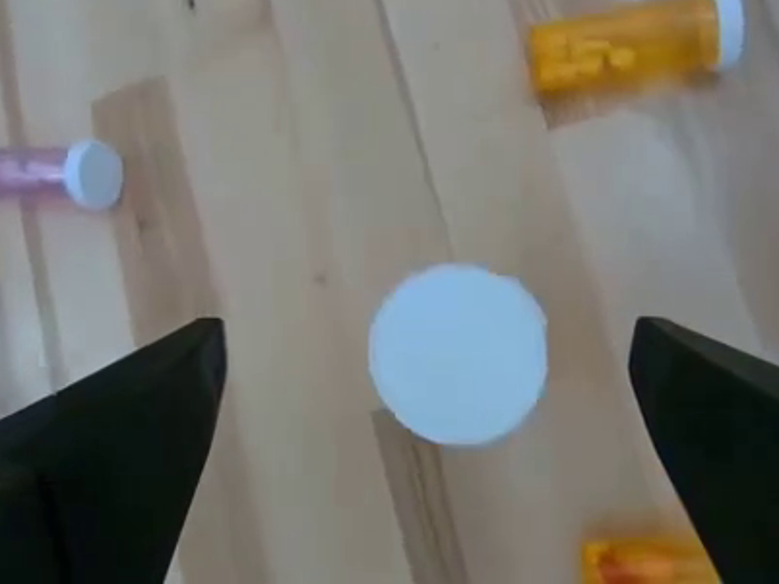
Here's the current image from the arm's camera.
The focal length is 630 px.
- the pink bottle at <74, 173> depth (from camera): 23.7 cm.
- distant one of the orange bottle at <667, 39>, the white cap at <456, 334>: The orange bottle.
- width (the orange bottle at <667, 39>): 2.4 cm.
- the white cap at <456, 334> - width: 4.2 cm.
